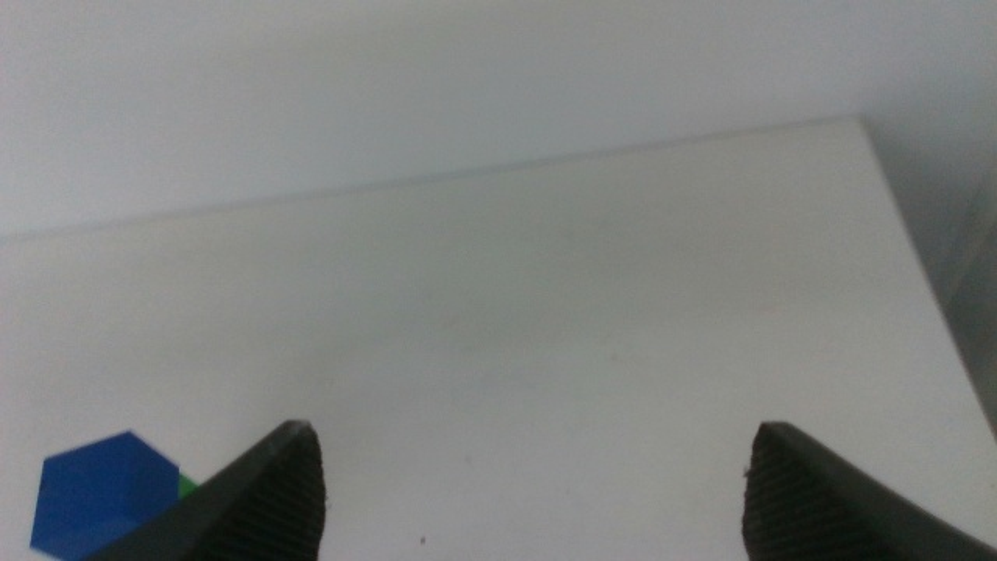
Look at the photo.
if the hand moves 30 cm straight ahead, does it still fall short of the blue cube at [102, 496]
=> no
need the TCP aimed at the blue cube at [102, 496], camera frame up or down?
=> down
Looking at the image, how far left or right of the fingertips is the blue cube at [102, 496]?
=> left: 21.8 cm
